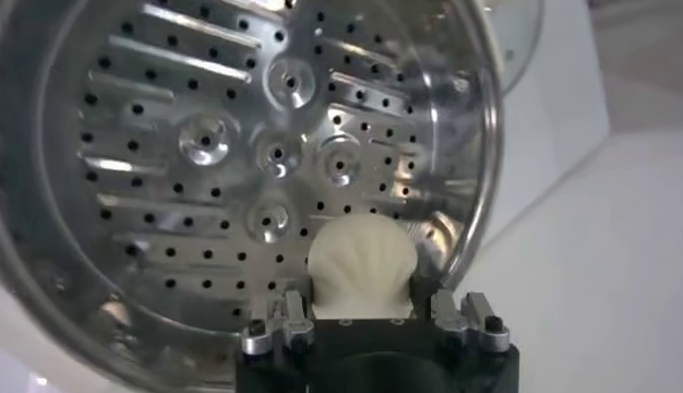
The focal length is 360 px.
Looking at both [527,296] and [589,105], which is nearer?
[527,296]

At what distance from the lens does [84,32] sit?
0.203m

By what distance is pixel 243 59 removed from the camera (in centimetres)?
24.5

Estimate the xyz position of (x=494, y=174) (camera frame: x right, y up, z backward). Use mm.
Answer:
(116, 17, -271)

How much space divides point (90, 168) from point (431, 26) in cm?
24.8

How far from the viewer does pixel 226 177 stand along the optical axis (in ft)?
0.833

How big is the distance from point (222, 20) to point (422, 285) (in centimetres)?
21.1

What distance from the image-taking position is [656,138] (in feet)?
2.007

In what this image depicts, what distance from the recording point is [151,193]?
236 mm

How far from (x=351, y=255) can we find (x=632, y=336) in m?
0.361

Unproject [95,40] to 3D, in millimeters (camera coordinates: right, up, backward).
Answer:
(-141, 89, -208)

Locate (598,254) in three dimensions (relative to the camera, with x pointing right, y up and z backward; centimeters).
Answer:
(35.0, -7.9, -47.8)

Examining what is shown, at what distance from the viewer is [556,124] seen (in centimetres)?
59.5

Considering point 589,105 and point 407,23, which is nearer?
point 407,23

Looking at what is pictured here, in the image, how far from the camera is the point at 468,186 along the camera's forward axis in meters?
0.288

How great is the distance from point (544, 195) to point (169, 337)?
605mm

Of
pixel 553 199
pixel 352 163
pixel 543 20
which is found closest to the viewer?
pixel 352 163

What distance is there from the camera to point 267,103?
0.842ft

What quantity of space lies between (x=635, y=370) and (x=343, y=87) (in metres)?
0.399

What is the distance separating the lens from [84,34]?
0.203m

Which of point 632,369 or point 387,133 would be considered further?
point 632,369

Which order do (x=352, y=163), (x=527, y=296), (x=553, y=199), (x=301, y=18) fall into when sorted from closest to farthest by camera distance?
(x=301, y=18), (x=352, y=163), (x=527, y=296), (x=553, y=199)

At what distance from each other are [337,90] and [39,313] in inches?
8.83
